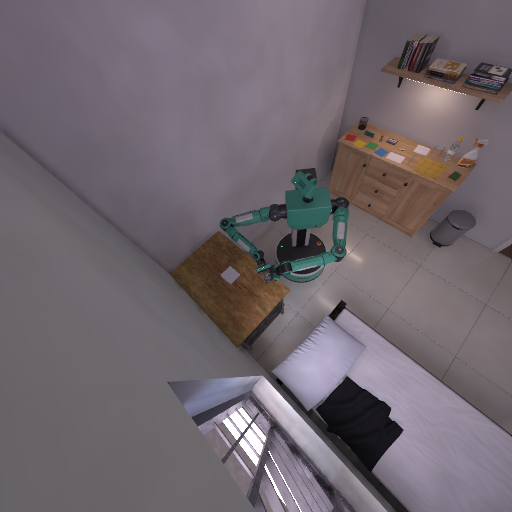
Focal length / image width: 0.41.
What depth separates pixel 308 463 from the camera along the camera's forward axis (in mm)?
1362

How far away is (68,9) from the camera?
31.72 inches

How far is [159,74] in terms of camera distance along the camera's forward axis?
1118mm

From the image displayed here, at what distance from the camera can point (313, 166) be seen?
9.564 ft

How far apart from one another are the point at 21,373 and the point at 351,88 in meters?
3.144

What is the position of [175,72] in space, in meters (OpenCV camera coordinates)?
(-0.414, -0.945, 1.163)

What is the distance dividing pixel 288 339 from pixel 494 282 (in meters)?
2.237

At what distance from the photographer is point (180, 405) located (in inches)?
12.22

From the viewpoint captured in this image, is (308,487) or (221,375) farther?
(308,487)

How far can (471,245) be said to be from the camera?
257.6 cm

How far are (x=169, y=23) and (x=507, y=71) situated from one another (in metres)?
2.173

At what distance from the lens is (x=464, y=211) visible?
2.366 meters

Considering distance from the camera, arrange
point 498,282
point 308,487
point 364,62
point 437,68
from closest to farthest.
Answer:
point 308,487
point 437,68
point 364,62
point 498,282

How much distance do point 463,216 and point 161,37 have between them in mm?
2939

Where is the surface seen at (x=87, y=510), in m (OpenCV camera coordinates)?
(-0.096, 0.145, 0.128)

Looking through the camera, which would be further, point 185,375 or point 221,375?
point 221,375

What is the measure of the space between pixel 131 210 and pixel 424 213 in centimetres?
271.0

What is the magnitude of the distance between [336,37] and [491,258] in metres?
2.723

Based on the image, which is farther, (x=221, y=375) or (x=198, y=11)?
(x=198, y=11)

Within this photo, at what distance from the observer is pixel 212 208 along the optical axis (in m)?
1.982

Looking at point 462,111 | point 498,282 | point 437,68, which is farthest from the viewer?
point 498,282

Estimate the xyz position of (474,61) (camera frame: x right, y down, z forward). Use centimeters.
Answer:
(161.7, -144.0, 167.2)

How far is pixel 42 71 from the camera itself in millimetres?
845
